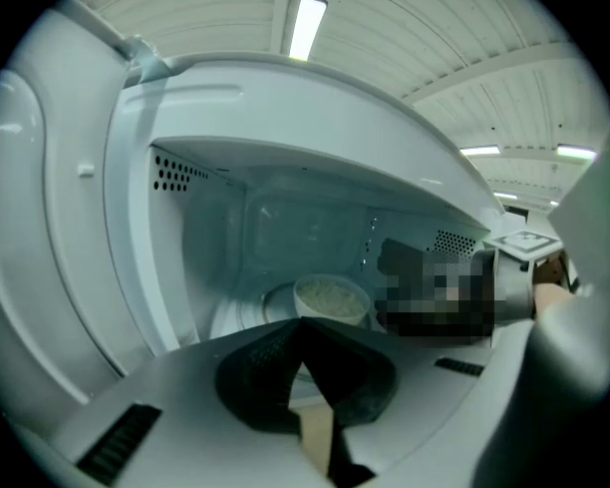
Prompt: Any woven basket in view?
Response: no

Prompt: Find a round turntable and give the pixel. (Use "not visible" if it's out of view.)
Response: (246, 309)

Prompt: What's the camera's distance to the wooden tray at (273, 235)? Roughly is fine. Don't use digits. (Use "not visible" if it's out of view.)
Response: not visible

